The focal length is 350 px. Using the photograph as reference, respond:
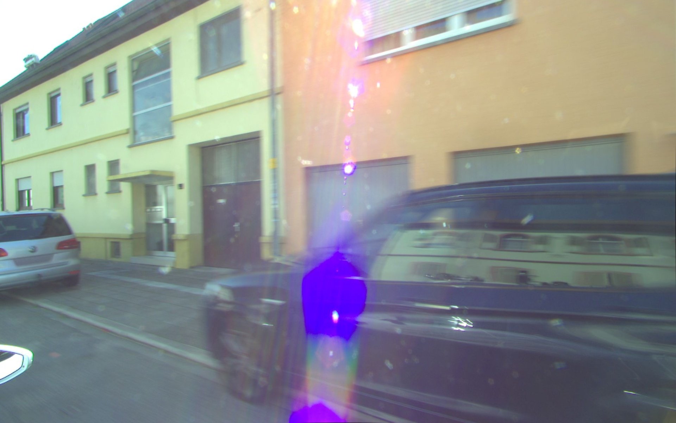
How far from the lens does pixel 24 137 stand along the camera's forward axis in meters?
14.8

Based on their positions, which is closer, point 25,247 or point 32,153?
point 25,247

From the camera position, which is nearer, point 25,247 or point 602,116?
point 602,116

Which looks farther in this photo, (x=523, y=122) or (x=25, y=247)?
(x=25, y=247)

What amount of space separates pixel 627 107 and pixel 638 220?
4139 mm

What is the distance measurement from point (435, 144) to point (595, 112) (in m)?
2.20

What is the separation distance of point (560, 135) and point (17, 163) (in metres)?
20.3

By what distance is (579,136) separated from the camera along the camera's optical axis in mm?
4885

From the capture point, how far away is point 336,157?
22.5 feet

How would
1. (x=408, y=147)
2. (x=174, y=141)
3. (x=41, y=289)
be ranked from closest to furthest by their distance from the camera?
(x=408, y=147)
(x=41, y=289)
(x=174, y=141)

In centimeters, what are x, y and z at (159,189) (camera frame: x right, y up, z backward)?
(-595, 93, -1151)

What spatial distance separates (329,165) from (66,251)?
18.2 feet

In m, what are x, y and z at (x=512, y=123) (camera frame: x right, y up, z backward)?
(2.66, 1.39, -5.29)

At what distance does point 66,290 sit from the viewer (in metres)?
6.93

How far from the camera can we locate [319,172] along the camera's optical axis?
7370 millimetres

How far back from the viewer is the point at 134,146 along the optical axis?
10513 millimetres

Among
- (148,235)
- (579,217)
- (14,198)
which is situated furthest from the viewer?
(14,198)

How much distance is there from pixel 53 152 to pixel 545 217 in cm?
1705

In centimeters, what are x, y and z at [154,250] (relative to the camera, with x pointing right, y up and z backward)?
(-601, -101, -1130)

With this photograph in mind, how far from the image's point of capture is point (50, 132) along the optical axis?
44.5 feet

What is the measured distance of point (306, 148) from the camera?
723cm

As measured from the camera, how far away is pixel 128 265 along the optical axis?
32.8 feet

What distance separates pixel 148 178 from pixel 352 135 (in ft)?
21.2
